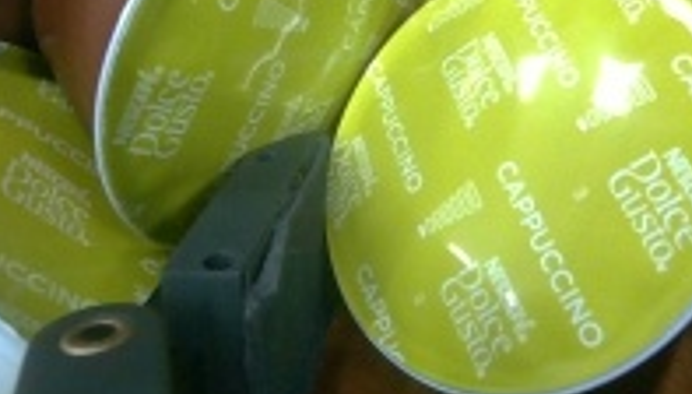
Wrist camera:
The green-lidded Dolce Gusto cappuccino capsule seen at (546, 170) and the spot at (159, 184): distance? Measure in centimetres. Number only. 4.2
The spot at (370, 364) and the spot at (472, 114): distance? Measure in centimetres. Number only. 5.3
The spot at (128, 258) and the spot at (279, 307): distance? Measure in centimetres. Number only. 2.5
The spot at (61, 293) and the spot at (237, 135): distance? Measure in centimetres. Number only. 2.3
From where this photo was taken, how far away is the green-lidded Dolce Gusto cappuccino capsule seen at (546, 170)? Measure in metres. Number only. 0.070
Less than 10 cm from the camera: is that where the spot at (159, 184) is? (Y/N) Y
